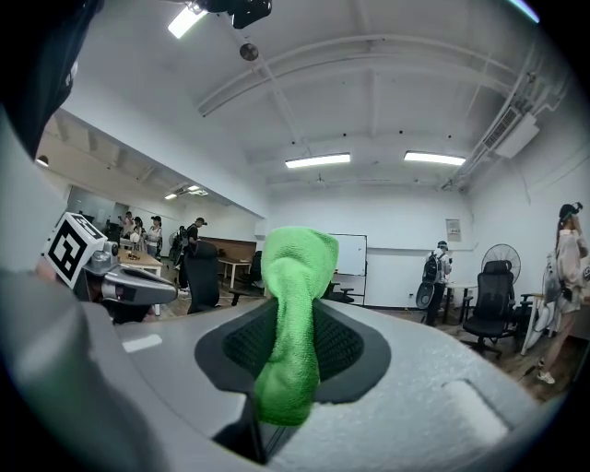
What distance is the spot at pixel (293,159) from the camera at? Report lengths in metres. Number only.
2.36

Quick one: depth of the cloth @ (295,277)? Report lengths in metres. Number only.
0.10

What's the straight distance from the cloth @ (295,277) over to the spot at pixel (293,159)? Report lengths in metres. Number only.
2.62

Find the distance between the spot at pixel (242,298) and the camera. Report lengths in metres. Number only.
2.95

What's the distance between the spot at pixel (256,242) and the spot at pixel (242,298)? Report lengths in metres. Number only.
1.66

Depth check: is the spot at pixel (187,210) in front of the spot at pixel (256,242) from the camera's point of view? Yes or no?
no

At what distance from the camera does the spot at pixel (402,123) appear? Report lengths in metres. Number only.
1.68

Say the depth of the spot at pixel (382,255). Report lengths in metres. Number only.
2.92

